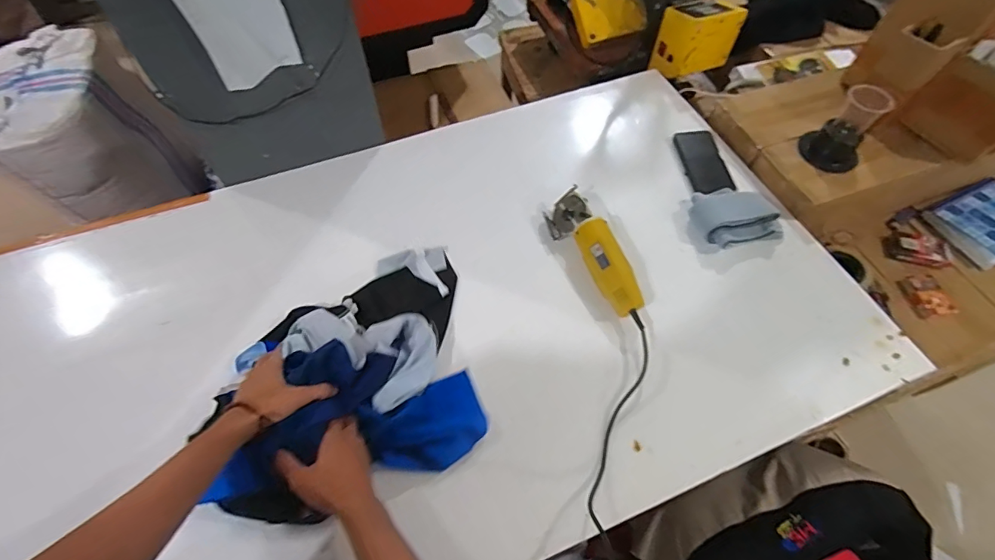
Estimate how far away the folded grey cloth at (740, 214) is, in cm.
85.9
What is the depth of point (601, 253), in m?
0.778
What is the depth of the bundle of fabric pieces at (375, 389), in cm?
69.3
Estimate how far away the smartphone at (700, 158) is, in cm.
95.0
